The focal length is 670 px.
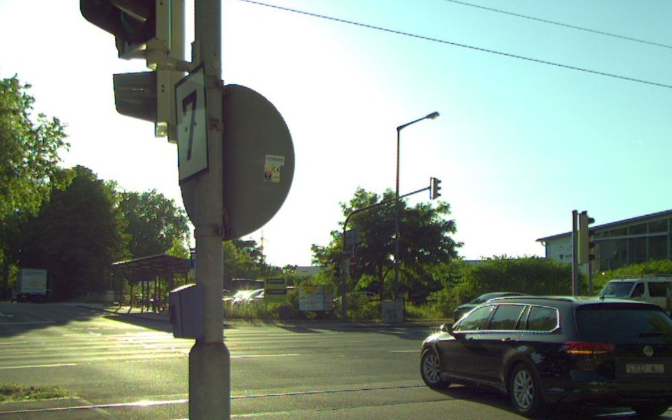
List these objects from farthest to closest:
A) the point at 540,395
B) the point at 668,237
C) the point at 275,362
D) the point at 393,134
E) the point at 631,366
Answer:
the point at 668,237 > the point at 393,134 > the point at 275,362 > the point at 540,395 > the point at 631,366

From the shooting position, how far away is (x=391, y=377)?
1157cm

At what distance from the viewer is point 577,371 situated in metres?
7.75

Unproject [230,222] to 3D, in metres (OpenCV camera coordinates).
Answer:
(-0.41, 0.04, 2.59)

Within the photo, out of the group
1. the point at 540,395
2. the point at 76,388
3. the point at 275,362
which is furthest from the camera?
the point at 275,362

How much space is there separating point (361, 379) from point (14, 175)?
111 feet

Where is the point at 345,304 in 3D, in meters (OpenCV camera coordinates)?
(0.44, 4.99, 37.26)

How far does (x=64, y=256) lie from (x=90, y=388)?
6793cm

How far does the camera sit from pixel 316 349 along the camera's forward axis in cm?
1698

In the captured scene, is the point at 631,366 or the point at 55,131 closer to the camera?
the point at 631,366

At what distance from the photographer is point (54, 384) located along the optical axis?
9.65 m

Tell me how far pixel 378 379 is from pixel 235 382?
7.93 ft

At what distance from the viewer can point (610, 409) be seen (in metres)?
8.71

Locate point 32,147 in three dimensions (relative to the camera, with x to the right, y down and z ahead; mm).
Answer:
(-18096, -3676, 38593)

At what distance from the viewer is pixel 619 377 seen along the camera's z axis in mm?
7525

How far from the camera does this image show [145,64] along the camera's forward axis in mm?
2590

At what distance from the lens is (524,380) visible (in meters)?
8.48

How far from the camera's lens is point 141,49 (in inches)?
96.5

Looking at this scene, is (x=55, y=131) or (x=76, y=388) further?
(x=55, y=131)

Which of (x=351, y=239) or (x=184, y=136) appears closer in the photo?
(x=184, y=136)

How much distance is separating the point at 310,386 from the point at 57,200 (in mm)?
61326

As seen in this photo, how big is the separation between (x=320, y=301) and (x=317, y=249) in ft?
14.3

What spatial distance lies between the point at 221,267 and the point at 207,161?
15.4 inches
